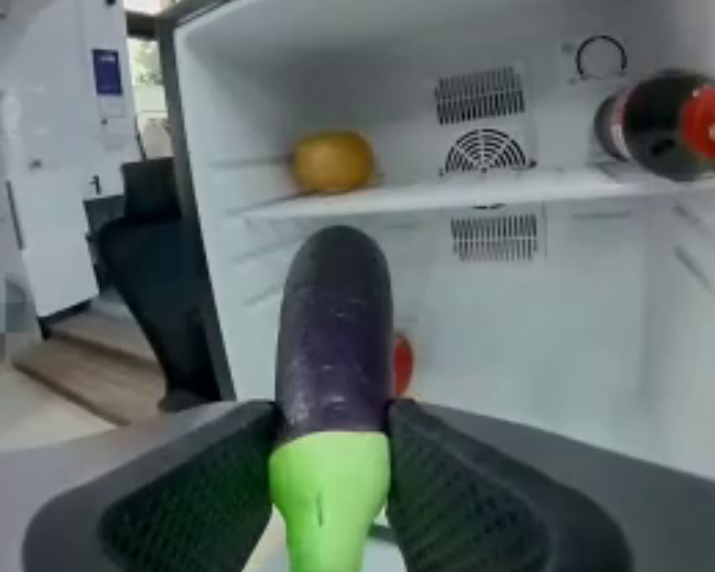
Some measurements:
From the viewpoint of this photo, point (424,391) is 52.1 cm away.
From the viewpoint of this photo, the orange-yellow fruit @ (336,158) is 35.7 cm away.
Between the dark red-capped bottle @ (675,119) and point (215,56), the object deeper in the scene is point (215,56).
